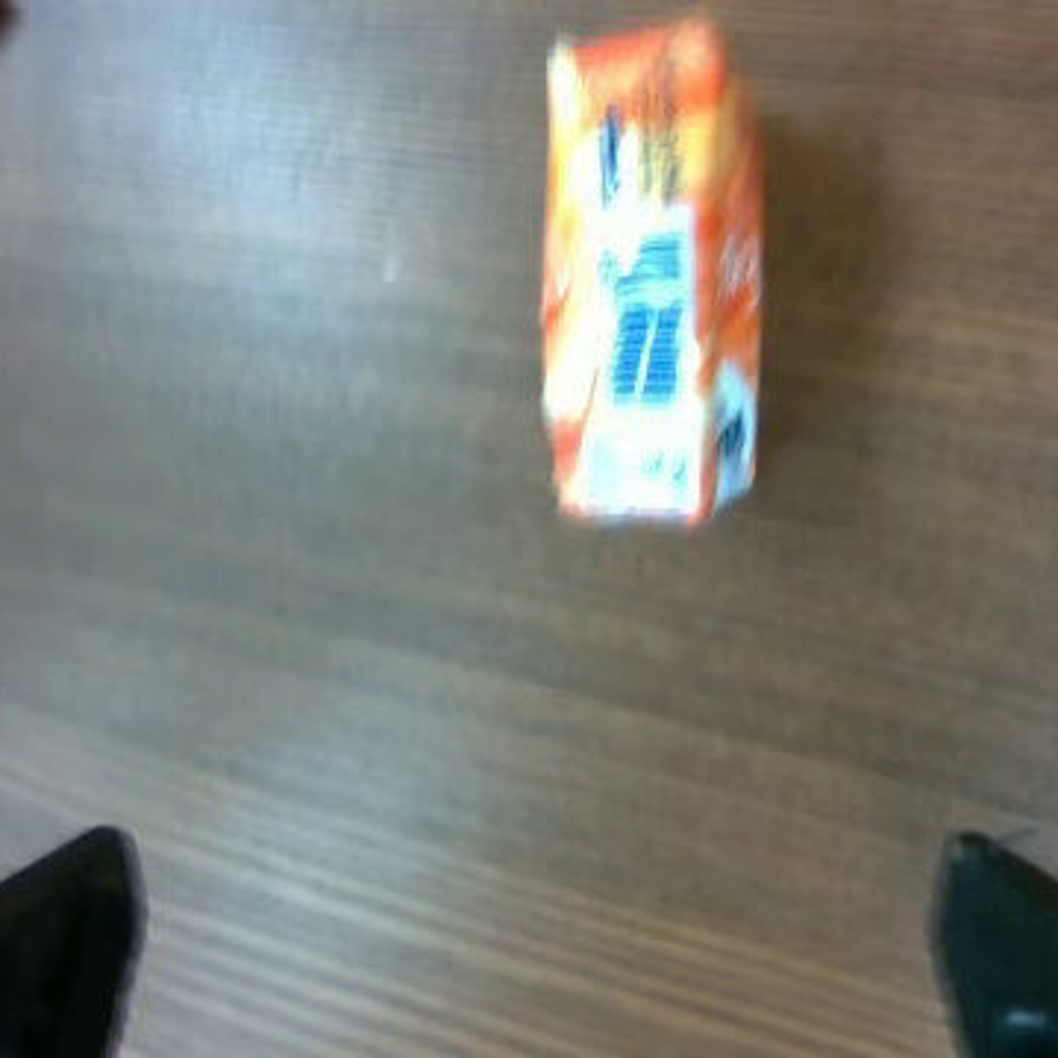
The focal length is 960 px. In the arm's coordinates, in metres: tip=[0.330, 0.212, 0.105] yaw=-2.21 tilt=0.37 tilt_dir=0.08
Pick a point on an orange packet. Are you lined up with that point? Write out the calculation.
Orange packet: at (653, 177)
Going straight down, the gripper lands at: (672, 608)
Error right in the image ≈ 0.002 m
Error up in the image ≈ 0.079 m
Image right, in the arm's axes = (cos(yaw), sin(yaw)) = (cos(-2.21), sin(-2.21)) = (-0.597, -0.803)
Image up, in the arm's axes = (-sin(yaw), cos(yaw)) = (0.803, -0.597)
Move = error right × image right + error up × image up = 0.002 × (-0.597, -0.803) + 0.079 × (0.803, -0.597) = (0.062, -0.049) m
Goal = tip + move = (0.330, 0.212) + (0.062, -0.049) = (0.392, 0.163) m
Length of the move = √(0.062² + (-0.049)²) = 0.079 m
Lined up (within 0.02 m)? 0.079 ≥ 0.02, so no
